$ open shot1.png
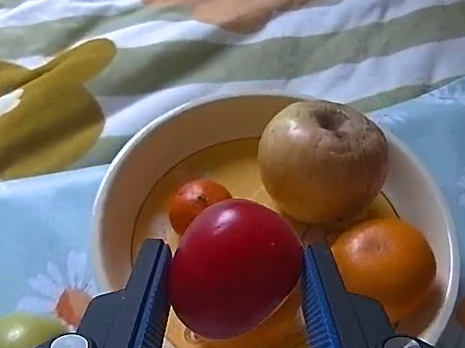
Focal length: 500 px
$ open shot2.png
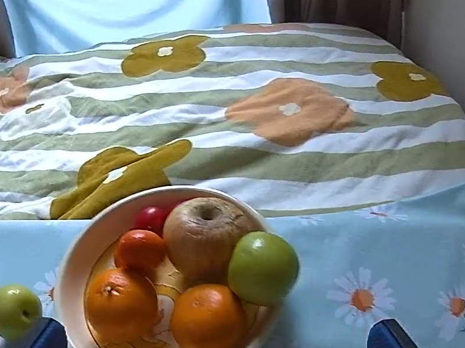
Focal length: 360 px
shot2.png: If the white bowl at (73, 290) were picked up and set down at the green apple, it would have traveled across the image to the right.
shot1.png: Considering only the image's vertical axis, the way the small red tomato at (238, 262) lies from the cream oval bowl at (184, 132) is down.
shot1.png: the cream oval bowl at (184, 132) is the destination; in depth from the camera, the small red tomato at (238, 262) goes farther
